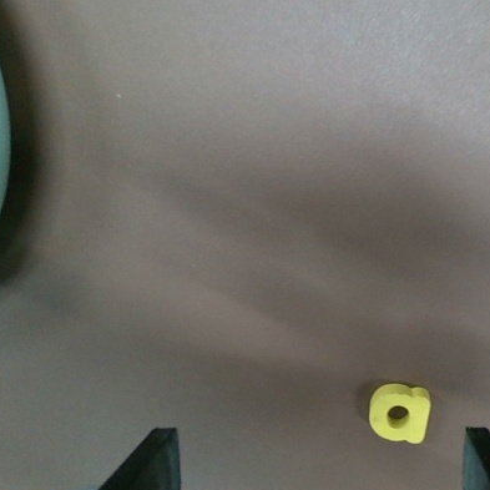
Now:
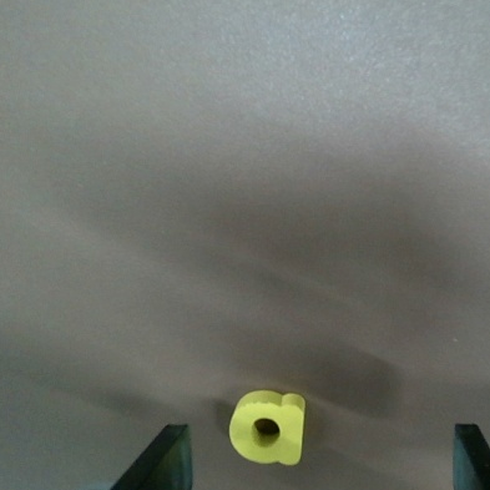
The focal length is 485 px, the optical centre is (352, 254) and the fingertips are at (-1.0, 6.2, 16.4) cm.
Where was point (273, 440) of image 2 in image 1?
[404, 423]
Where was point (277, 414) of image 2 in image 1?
[408, 402]
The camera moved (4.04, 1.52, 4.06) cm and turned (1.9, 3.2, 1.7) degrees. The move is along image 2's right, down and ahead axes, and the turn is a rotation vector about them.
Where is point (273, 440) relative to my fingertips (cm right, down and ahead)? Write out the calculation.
Same point in image 1: (404, 423)
Lens distortion: small
Without the rotation = (404, 423) rotated by (-1.9, -3.2, -1.7) degrees = (382, 439)
Parallax in x = 382 - 273 = 109 px
Pixels from centre = 382 - 352 = 30 px
Depth = (focal length · move right - pixels from centre · move ahead) / parallax = (485 · 4.04 - 30 · 4.06) / 109 = (1959.4 - 121.8) / 109 = 1837.6 / 109 = 16.9 cm
Right of the camera = (x - centre x) · depth / focal length = (273 - 352) · 16.9 / 485 = -2.8 cm
Down from the camera = (y - centre y) · depth / focal length = (440 - 254) · 16.9 / 485 = 6.5 cm
From the fingertips = (right, down, depth) - fingertips = (-2.8, 6.5, 16.9) - (-1.0, 6.2, 16.4) = (-1.8, 0.3, 0.5) cm
Would the fingertips close on that exact spot? yes
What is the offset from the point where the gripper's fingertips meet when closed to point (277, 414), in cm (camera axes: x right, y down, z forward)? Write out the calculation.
Same point in image 1: (408, 402)
Lens distortion: small
Without the rotation = (408, 402) rotated by (-1.9, -3.2, -1.7) degrees = (386, 418)
Parallax in x = 386 - 277 = 109 px
Pixels from centre = 386 - 352 = 34 px
Depth = (focal length · move right - pixels from centre · move ahead) / parallax = (485 · 4.04 - 34 · 4.06) / 109 = (1959.4 - 138.04) / 109 = 1821.36 / 109 = 16.7 cm
Right of the camera = (x - centre x) · depth / focal length = (277 - 352) · 16.7 / 485 = -2.6 cm
Down from the camera = (y - centre y) · depth / focal length = (414 - 254) · 16.7 / 485 = 5.5 cm
From the fingertips = (right, down, depth) - fingertips = (-2.6, 5.5, 16.7) - (-1.0, 6.2, 16.4) = (-1.6, -0.7, 0.3) cm
Would the fingertips close on that exact spot? yes
